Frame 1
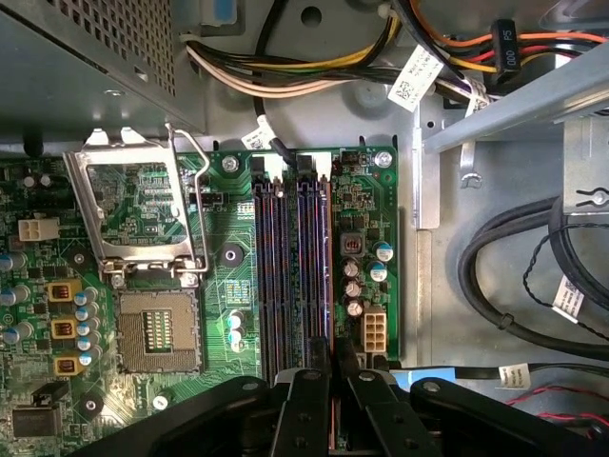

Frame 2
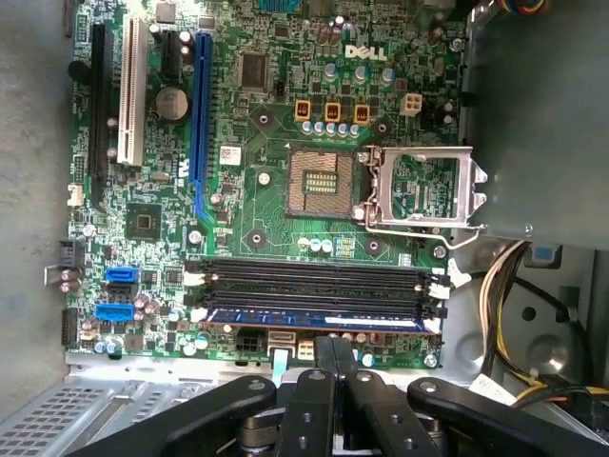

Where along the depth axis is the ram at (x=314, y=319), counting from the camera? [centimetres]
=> Approximately 23.1 cm.
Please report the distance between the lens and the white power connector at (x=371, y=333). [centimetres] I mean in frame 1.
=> 17.6 cm, roughly.
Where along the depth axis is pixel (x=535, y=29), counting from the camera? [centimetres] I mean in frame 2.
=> It's about 18.1 cm away.
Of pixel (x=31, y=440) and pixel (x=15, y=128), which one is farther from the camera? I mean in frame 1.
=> Pixel (x=31, y=440) is further away.
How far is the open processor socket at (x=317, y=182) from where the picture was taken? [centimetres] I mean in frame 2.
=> Close to 24.0 cm.
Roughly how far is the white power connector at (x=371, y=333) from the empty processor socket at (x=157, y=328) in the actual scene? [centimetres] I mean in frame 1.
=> Roughly 10.5 cm in a straight line.
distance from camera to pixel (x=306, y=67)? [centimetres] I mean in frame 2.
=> 23.7 cm, roughly.
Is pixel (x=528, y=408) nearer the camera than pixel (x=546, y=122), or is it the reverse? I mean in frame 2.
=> Pixel (x=546, y=122) sits closer.
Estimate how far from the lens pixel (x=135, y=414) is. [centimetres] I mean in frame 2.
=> 21.4 cm from the camera.
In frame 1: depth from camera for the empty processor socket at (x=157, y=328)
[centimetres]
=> About 18.5 cm.
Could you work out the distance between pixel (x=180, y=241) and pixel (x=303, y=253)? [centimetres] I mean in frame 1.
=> Estimated: 6.1 cm.
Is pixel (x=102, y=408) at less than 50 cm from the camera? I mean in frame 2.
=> Yes.
